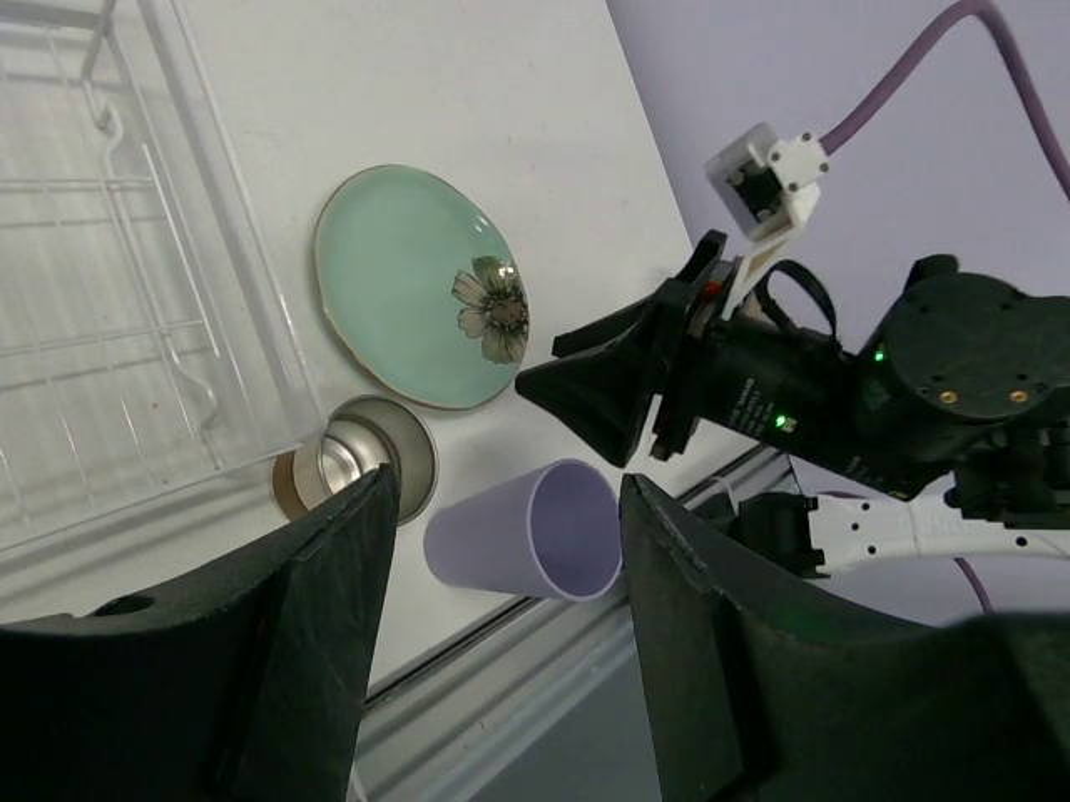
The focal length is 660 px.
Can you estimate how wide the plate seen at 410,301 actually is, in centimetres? Approximately 19.7 centimeters.
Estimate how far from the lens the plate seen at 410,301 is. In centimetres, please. Approximately 51.0 centimeters.
